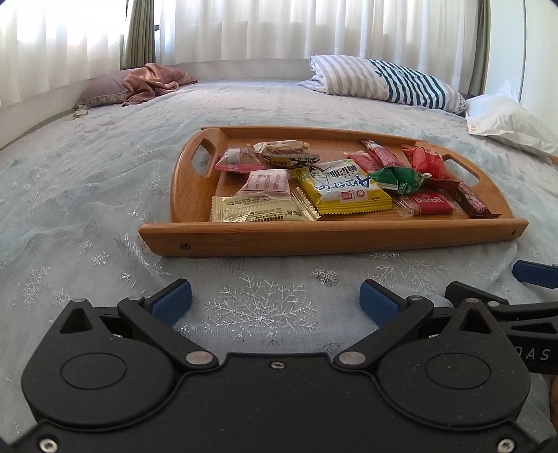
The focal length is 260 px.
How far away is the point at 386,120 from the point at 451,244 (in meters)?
0.558

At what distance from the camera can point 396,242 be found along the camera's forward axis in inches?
6.98

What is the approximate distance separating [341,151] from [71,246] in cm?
33.5

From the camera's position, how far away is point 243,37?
130.1 cm

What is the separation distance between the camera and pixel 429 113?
0.942 m

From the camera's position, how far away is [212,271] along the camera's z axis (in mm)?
161

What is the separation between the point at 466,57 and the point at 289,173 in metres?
1.985

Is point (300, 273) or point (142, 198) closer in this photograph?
point (300, 273)

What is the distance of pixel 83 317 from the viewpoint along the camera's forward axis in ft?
0.240

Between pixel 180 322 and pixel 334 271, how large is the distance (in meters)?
0.100

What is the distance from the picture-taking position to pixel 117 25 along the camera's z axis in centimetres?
94.1

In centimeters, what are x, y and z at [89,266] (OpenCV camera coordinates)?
(-13.6, 3.4, 14.9)

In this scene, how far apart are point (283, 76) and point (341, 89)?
0.596 metres

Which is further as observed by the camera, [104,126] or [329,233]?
[104,126]

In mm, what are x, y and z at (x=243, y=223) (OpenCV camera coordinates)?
(-22, 3, 164)

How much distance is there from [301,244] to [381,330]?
0.334 feet

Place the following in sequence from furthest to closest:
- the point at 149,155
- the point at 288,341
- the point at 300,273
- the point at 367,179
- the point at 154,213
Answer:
the point at 149,155 > the point at 367,179 > the point at 154,213 > the point at 300,273 > the point at 288,341

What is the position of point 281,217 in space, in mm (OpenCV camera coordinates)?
(2, -1, 185)

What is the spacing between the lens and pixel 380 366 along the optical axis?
2.16 inches

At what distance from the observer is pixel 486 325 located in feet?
0.206

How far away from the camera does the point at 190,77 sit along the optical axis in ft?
4.308

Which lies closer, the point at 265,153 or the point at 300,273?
the point at 300,273

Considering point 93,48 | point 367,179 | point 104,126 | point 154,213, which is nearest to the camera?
point 154,213
